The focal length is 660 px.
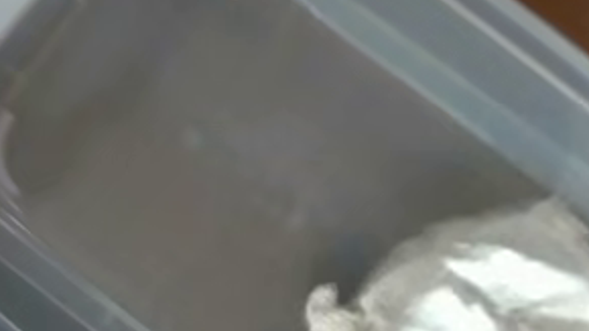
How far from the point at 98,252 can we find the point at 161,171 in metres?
0.047

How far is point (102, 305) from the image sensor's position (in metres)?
0.303

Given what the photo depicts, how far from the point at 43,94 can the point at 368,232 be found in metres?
0.166

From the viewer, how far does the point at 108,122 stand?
31.6 cm

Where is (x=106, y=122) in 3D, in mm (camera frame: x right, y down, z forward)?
(-88, -20, 316)

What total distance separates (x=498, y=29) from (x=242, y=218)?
5.66 inches

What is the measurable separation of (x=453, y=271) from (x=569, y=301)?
48mm

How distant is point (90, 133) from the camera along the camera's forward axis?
1.037 ft

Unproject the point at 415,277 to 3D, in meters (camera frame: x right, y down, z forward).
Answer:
(0.047, 0.043, 0.251)

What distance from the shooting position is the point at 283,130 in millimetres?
309

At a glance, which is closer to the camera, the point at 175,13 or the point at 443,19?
the point at 443,19

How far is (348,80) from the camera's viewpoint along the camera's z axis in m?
0.312

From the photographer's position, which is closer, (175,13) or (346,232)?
(346,232)

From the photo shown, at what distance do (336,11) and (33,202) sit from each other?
16.7cm

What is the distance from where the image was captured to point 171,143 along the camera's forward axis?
31.3 centimetres

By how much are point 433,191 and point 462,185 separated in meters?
0.013

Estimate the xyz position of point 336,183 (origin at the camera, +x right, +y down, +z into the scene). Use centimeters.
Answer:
(1.9, 0.9, 30.2)

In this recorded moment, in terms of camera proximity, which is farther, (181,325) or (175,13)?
(175,13)

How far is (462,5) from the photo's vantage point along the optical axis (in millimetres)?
300

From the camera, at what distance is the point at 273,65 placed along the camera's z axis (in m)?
0.315

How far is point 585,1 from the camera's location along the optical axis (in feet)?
1.036
